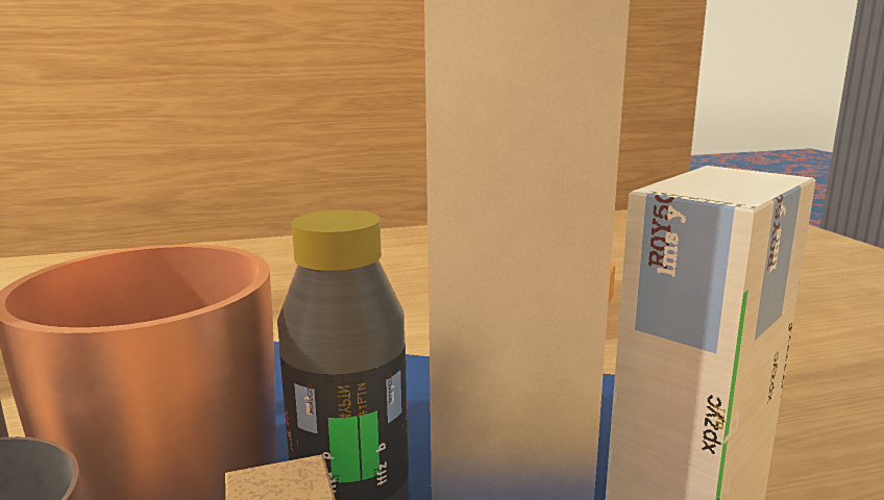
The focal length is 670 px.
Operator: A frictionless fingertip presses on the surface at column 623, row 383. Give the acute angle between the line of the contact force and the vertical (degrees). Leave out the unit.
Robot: 90
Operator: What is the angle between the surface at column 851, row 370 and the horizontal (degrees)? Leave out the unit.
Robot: 0
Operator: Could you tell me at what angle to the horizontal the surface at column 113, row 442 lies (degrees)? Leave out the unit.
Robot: 87
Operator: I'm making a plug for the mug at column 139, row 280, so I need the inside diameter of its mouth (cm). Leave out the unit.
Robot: 8
